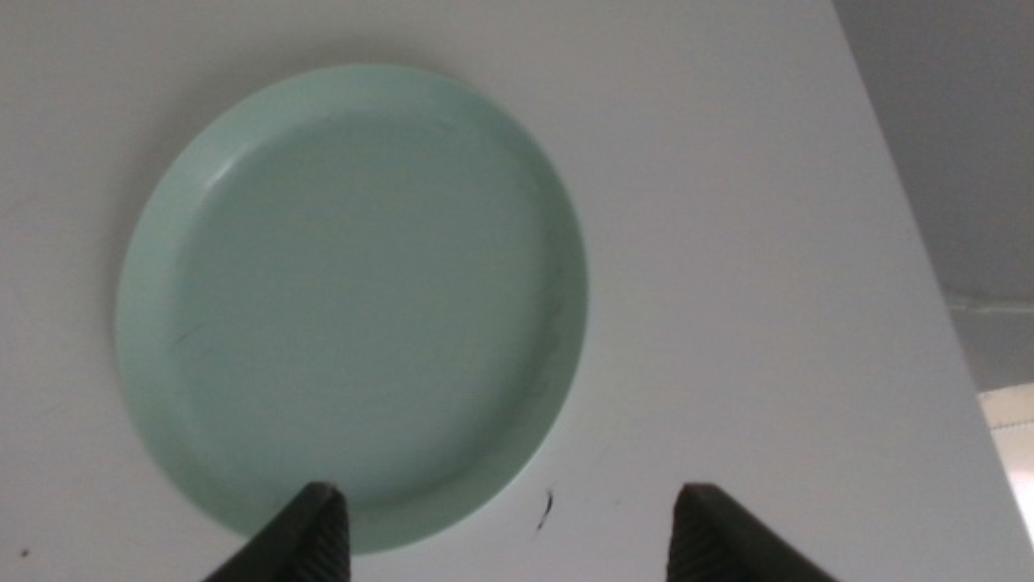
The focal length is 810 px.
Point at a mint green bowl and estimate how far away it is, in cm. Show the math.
Position in the image: (354, 293)
Opposite edges: (122, 269), (580, 341)
Size in the image = √((580 - 122)² + (341 - 269)²) = 464 px
True size ≈ 19.7 cm
Depth = focal length · true size / size in the image = 810 · 19.7 / 464 = 34.4 cm
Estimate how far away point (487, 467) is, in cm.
30.9
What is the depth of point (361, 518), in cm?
31.6
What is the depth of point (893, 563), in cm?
28.8
